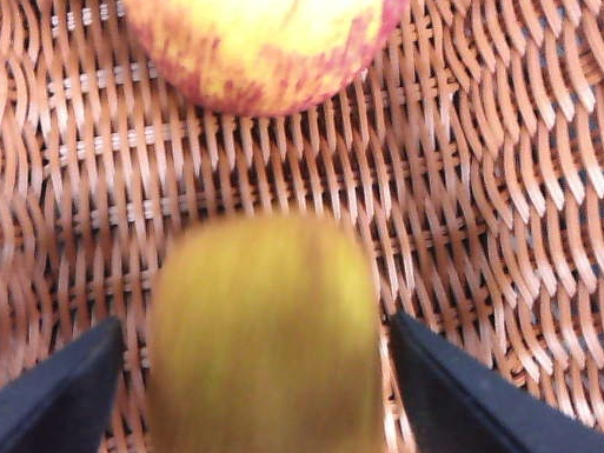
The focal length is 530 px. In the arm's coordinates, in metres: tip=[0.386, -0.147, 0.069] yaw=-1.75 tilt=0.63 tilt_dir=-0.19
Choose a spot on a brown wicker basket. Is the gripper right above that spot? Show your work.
Brown wicker basket: pixel (44, 165)
Where the gripper would land: (263, 329)
Gap right in the image ≈ -0.065 m
Gap up in the image ≈ 0.050 m
Image right, in the arm's axes = (cos(yaw), sin(yaw)) = (cos(-1.75), sin(-1.75)) = (-0.178, -0.984)
Image up, in the arm's axes = (-sin(yaw), cos(yaw)) = (0.984, -0.178)
Move = gap right · image right + gap up · image up = -0.065 · (-0.178, -0.984) + 0.050 · (0.984, -0.178) = (0.061, 0.055) m
Goal = tip + move = (0.386, -0.147) + (0.061, 0.055) = (0.447, -0.092) m
Length of the move = √(0.061² + 0.055²) = 0.082 m
Lined up (within 0.02 m)? 0.082 ≥ 0.02, so no
